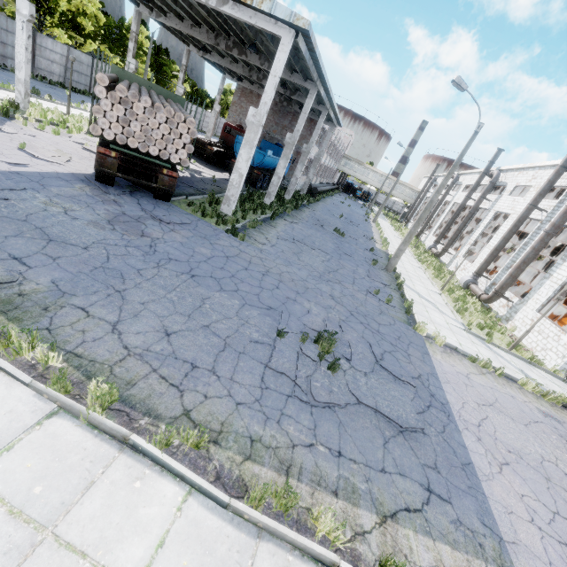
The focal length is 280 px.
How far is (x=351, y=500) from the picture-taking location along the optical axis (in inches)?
168

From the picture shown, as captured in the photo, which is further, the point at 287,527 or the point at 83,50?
the point at 83,50

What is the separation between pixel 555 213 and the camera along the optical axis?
1930cm

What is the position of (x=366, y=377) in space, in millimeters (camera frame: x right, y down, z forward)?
(2086, 2376, 7141)

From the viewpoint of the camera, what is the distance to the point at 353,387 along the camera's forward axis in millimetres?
6582

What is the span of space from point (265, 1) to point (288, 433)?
48.0ft

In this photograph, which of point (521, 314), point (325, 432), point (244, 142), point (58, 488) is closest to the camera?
point (58, 488)

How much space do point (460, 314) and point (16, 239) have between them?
19.0 m

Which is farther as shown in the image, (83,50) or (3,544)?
(83,50)

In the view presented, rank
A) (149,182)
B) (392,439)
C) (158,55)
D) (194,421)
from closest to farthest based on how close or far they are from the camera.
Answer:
(194,421), (392,439), (149,182), (158,55)

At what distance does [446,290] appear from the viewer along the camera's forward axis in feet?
62.3

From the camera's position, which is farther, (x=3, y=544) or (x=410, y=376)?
(x=410, y=376)

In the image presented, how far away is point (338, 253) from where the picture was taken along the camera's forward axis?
16.8 metres

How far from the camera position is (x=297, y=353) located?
269 inches

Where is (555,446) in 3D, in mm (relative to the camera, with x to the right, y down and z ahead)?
(7722, 4623, 8062)

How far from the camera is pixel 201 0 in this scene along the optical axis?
38.3 feet

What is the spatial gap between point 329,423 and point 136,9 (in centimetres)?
2693

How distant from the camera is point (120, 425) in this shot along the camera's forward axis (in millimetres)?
3840

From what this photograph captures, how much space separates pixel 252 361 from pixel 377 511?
3.21 m

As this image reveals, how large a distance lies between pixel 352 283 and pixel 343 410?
7908 millimetres

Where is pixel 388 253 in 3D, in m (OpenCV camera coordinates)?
(8.78, -2.48, 23.70)

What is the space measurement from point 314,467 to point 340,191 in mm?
69556

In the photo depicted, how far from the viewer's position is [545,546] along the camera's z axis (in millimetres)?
4996
